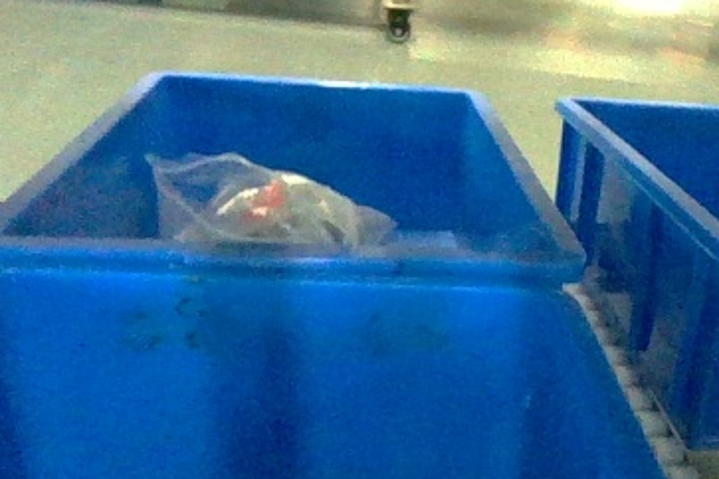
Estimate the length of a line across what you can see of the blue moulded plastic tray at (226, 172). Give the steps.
Physical size ≈ 34.7 cm
Edges: (53, 162), (543, 191)
Size in the image = sqrt((543 - 53)^2 + (191 - 162)^2) = 491 px
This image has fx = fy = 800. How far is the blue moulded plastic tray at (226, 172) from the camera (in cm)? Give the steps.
Distance = focal length * physical size / size in the image = 800 * 34.7 / 491 = 56.5 cm
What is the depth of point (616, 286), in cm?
75.7
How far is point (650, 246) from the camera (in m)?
0.659
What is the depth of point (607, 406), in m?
0.358
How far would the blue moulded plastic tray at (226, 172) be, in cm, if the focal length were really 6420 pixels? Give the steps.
Distance = focal length * physical size / size in the image = 6420 * 34.7 / 491 = 453.7 cm
